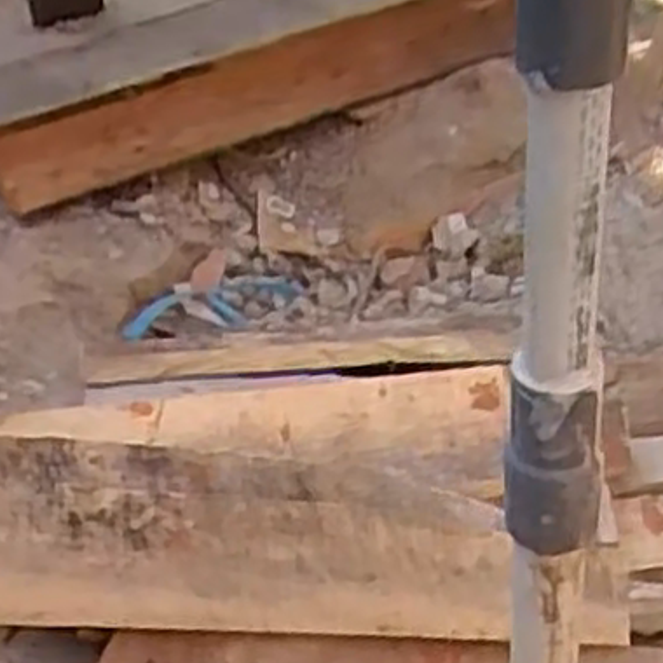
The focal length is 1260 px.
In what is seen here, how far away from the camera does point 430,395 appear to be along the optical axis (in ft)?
2.303

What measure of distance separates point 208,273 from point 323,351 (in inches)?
6.94

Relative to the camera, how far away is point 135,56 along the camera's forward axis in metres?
1.086

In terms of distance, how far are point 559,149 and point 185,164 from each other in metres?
0.796

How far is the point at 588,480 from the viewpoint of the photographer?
1.372 ft

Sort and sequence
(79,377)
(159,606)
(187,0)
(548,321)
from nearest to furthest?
(548,321), (159,606), (79,377), (187,0)

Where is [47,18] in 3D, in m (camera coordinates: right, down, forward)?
(-0.275, -0.303, 1.245)

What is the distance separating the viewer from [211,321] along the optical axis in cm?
100.8

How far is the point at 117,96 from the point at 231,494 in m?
0.530

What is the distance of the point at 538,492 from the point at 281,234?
0.699 metres

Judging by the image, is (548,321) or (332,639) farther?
(332,639)

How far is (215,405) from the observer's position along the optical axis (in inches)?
27.09

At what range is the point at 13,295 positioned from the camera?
0.979 metres

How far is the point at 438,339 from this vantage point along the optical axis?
3.000ft

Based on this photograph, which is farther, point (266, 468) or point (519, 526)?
point (266, 468)

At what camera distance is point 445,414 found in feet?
2.272

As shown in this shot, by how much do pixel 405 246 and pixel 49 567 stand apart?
1.860 ft

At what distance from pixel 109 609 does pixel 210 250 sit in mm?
499

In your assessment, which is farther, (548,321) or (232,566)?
(232,566)

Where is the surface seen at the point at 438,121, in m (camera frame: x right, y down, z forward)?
(0.100, -0.196, 1.193)

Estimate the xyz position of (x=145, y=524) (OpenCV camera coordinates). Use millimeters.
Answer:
(-92, 95, 616)

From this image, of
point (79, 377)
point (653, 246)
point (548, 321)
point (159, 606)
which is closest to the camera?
point (548, 321)

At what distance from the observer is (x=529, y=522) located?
1.424ft
